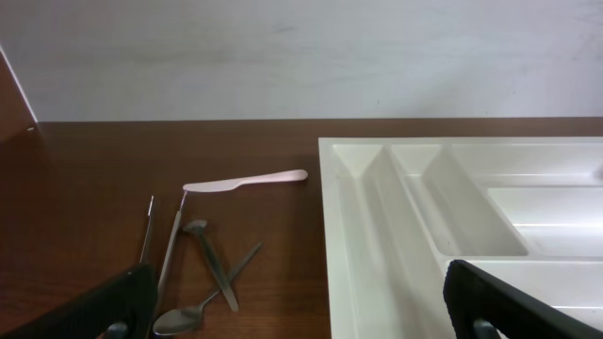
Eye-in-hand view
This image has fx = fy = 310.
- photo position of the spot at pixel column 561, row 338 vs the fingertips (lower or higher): lower
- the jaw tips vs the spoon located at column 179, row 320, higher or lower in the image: higher
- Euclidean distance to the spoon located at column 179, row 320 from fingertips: 216mm
